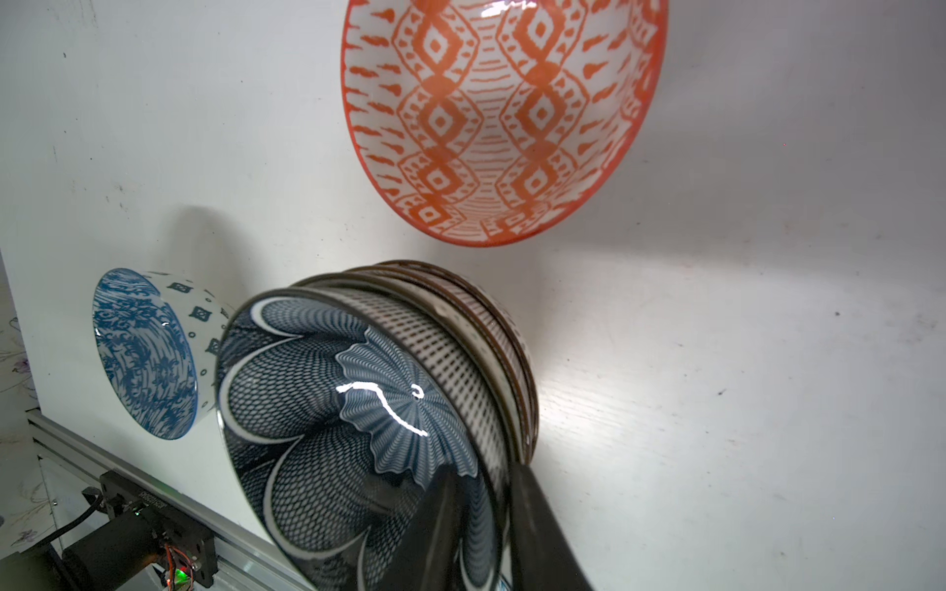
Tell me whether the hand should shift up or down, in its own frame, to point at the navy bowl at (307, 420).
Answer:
The gripper should go down.
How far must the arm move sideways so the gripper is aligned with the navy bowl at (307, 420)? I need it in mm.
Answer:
73mm to the left, roughly.
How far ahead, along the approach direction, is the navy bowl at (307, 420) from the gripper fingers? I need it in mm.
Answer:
41mm along the approach axis.
